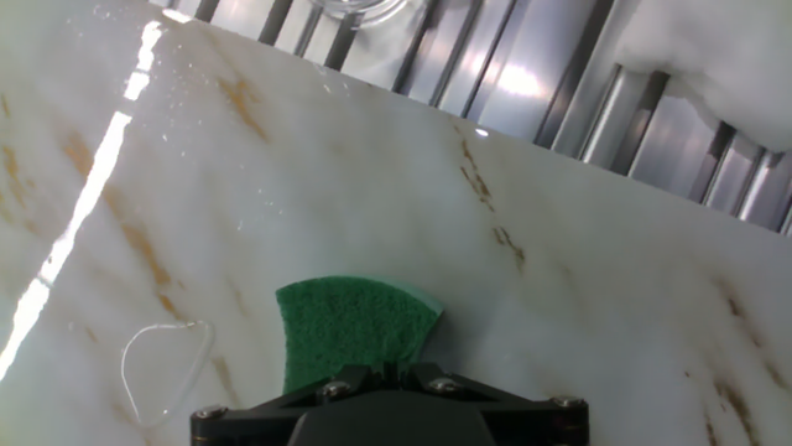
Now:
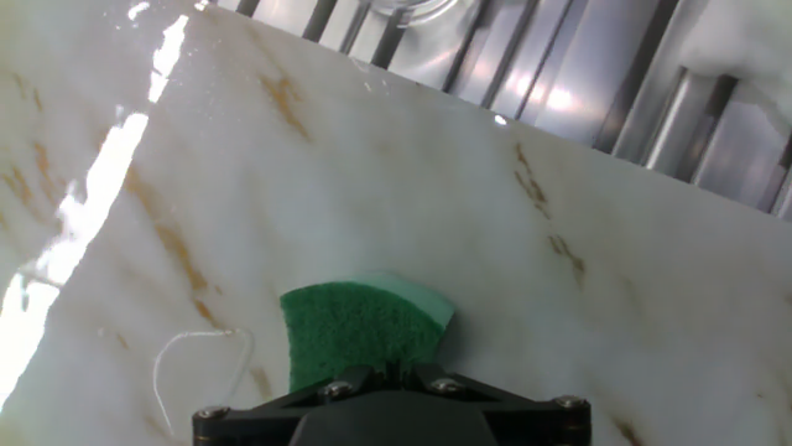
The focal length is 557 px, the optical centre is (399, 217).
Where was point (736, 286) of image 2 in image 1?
[670, 271]
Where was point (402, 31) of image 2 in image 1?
[354, 33]
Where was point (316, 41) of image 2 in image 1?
[272, 44]
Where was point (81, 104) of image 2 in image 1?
[48, 109]
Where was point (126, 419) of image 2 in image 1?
[96, 409]
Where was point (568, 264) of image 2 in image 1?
[512, 253]
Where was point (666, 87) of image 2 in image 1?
[603, 82]
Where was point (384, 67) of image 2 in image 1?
[337, 68]
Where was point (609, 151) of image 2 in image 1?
[550, 145]
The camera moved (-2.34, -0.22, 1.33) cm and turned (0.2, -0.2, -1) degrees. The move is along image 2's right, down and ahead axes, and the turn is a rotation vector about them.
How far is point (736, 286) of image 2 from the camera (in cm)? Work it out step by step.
Same point in image 1: (670, 271)
Lens distortion: small
Without the rotation = (670, 271) rotated by (-0.2, 0.2, 1) degrees = (672, 278)
Disparity in x = 672 − 736 = -64 px
Pixels from centre = 672 − 399 = 273 px
Depth = (focal length × move right − pixels from centre × move ahead) / disparity = (557 × (-2.34) − 273 × 1.33) / (-64) = (-1303.38 − 363.09) / (-64) = -1666.47 / (-64) = 26.0 cm
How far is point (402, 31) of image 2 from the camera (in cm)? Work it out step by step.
Same point in image 1: (354, 33)
Lens distortion: small
Without the rotation = (354, 33) rotated by (-0.2, 0.2, 1) degrees = (359, 34)
Disparity in x = 359 − 402 = -43 px
Pixels from centre = 359 − 399 = -40 px
Depth = (focal length × move right − pixels from centre × move ahead) / disparity = (557 × (-2.34) − (-40) × 1.33) / (-43) = (-1303.38 − (-53.2)) / (-43) = -1250.18 / (-43) = 29.1 cm
